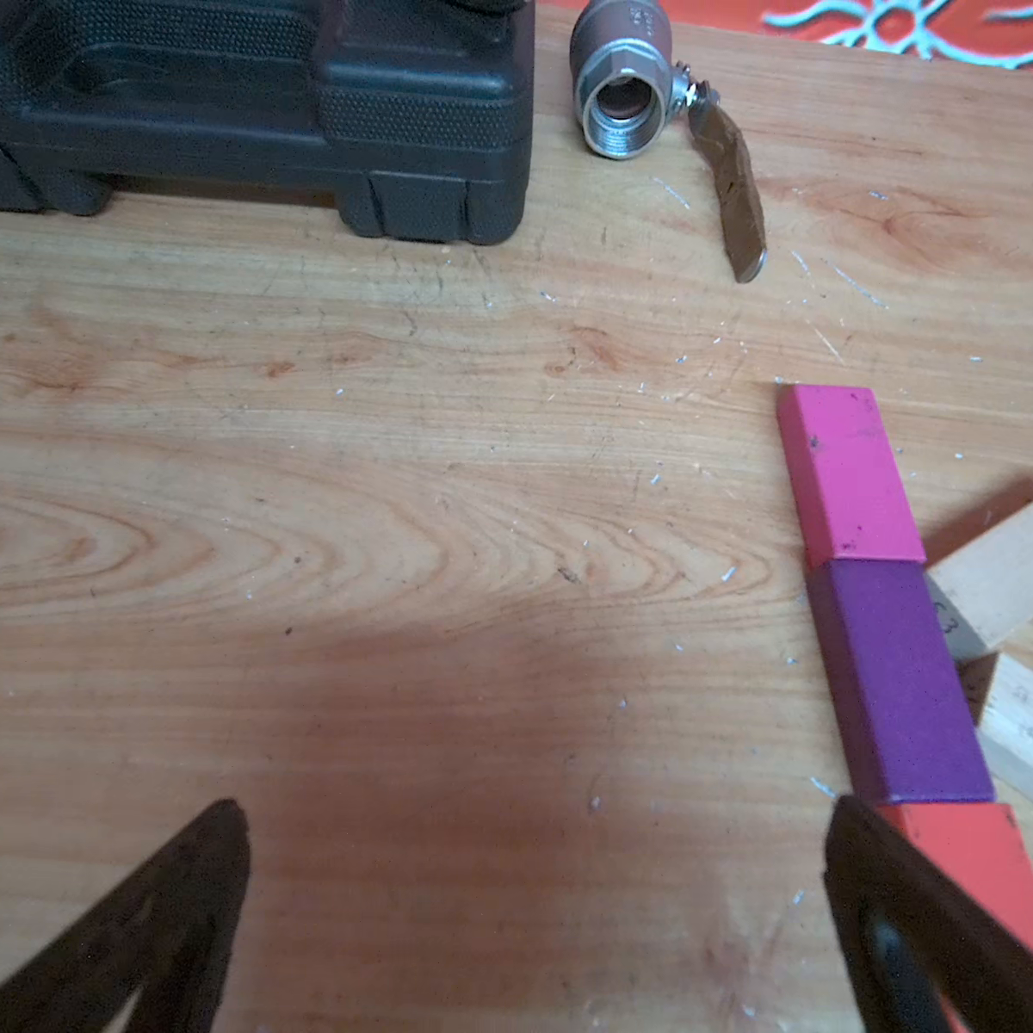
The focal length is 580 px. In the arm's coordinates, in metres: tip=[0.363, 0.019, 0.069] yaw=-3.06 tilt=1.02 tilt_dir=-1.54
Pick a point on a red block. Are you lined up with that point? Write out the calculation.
Red block: pixel (980, 858)
Going straight down, the gripper lands at: (521, 842)
Error right in the image ≈ 0.106 m
Error up in the image ≈ -0.004 m
Image right, in the arm's axes = (cos(yaw), sin(yaw)) = (cos(-3.06), sin(-3.06)) = (-0.997, -0.082)
Image up, in the arm's axes = (-sin(yaw), cos(yaw)) = (0.082, -0.997)
Move = error right * image right + error up * image up = 0.106 * (-0.997, -0.082) + (-0.004) * (0.082, -0.997) = (-0.106, -0.005) m
New position = tip + move = (0.363, 0.019) + (-0.106, -0.005) = (0.257, 0.014) m
Distance to move = sqrt((-0.106)^2 + (-0.005)^2) = 0.106 m
Lined up (within 0.02 m)? 0.106 >= 0.02, so no
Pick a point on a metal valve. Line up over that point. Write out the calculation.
Metal valve: pixel (627, 83)
Going straight down, the gripper lands at: (521, 842)
Error right in the image ≈ 0.045 m
Error up in the image ≈ 0.278 m
Image right, in the arm's axes = (cos(yaw), sin(yaw)) = (cos(-3.06), sin(-3.06)) = (-0.997, -0.082)
Image up, in the arm's axes = (-sin(yaw), cos(yaw)) = (0.082, -0.997)
Move = error right * image right + error up * image up = 0.045 * (-0.997, -0.082) + 0.278 * (0.082, -0.997) = (-0.022, -0.281) m
New position = tip + move = (0.363, 0.019) + (-0.022, -0.281) = (0.341, -0.262) m
Distance to move = sqrt((-0.022)^2 + (-0.281)^2) = 0.282 m
Lined up before the move (within 0.02 m)? 0.282 >= 0.02, so no
